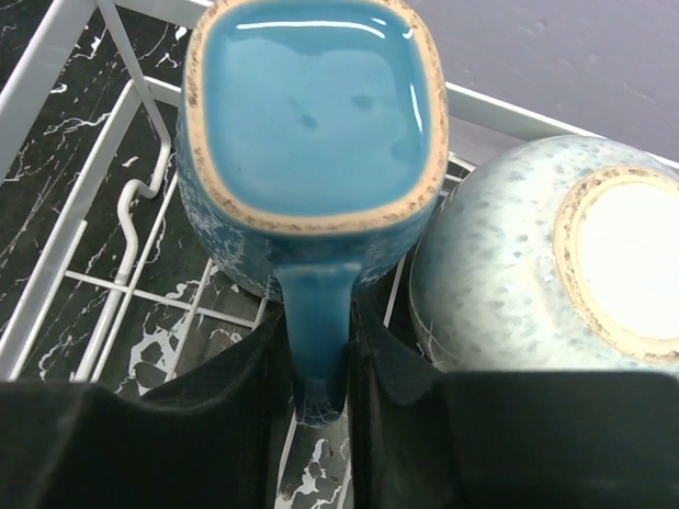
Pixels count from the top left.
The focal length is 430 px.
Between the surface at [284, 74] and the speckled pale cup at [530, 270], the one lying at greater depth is the speckled pale cup at [530, 270].
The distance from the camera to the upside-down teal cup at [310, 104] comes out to 8.8 centimetres.
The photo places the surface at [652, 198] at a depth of 11.5 centimetres.
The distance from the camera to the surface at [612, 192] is 11.4 centimetres.
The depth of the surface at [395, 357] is 9.3 centimetres.
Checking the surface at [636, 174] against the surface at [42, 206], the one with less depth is the surface at [636, 174].
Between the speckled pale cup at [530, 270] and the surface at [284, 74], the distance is 7.6 centimetres.
